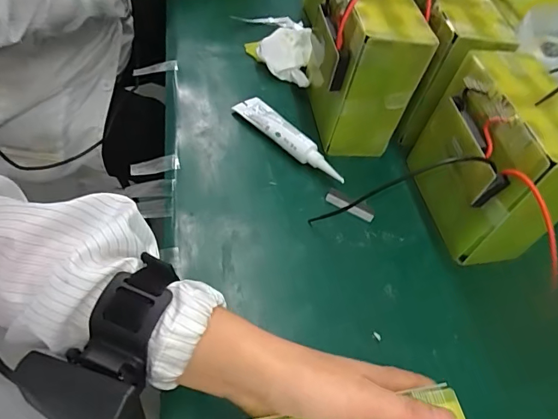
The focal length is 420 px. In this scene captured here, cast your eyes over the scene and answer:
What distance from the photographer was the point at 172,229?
0.379 metres

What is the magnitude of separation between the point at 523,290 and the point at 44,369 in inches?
15.70

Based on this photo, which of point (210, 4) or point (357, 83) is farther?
point (210, 4)

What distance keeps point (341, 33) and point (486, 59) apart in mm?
133

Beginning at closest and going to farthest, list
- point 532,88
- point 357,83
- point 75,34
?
point 532,88 < point 357,83 < point 75,34

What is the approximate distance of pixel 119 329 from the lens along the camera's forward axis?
234mm

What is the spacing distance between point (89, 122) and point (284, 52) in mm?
352

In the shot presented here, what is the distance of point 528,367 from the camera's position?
1.131 feet

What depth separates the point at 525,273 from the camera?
41.2cm

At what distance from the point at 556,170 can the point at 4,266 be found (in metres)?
0.365

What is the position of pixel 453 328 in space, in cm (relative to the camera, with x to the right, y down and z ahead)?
(15.4, 10.5, 36.6)

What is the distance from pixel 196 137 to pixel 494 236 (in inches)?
12.42

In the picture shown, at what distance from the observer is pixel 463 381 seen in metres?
0.338

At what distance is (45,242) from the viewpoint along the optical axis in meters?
0.242

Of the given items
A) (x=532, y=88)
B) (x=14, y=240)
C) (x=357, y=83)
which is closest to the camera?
(x=14, y=240)

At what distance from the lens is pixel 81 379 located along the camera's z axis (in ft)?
0.750

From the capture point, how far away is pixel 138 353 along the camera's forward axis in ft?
0.780

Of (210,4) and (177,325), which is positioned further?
(210,4)

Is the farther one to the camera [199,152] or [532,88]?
[199,152]

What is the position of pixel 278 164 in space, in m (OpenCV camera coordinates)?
(-0.001, -0.049, 0.461)

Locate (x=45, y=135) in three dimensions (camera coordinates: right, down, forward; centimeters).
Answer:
(-38.2, -12.1, 70.3)

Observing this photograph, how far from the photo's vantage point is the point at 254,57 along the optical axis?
0.573m

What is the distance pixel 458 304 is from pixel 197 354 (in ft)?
0.847
